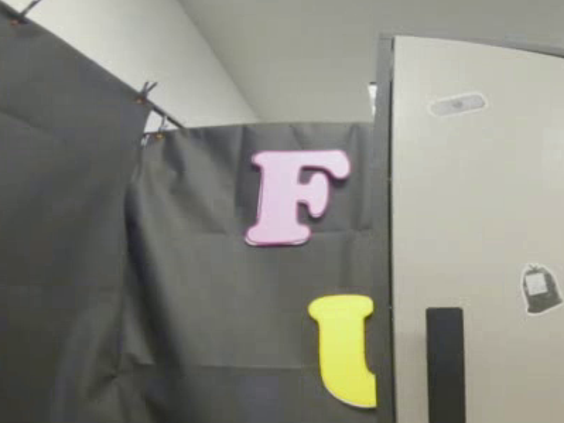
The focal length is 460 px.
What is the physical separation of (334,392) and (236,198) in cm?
66.6

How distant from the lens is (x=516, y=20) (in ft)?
6.77

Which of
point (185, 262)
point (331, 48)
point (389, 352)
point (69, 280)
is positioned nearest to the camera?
point (389, 352)

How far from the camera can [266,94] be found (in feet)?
10.57

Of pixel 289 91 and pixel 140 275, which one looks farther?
pixel 289 91

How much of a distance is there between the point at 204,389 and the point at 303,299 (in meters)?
0.35

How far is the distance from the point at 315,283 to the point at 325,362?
0.750ft

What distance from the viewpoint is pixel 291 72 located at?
116.65 inches

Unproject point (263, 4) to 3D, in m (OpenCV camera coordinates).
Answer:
(-0.223, -1.410, 2.473)

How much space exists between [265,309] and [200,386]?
26.8 cm

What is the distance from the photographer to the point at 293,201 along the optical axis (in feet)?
4.14

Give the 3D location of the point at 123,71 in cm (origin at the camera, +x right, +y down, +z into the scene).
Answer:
(-74.7, -73.8, 186.9)

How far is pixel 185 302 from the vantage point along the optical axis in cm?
110.9

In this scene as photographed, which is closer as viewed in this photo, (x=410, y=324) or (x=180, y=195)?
(x=410, y=324)

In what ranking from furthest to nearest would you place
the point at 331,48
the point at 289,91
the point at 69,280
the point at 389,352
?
1. the point at 289,91
2. the point at 331,48
3. the point at 69,280
4. the point at 389,352

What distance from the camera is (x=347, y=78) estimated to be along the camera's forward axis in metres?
2.87

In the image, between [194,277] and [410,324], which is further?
[194,277]

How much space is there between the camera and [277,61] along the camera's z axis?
2891 mm

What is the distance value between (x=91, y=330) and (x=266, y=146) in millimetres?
764

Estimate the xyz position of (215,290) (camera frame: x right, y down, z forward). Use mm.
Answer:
(-173, 216, 1132)

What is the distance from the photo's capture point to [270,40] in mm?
2733

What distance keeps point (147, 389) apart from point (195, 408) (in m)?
0.14

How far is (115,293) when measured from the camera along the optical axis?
44.54 inches
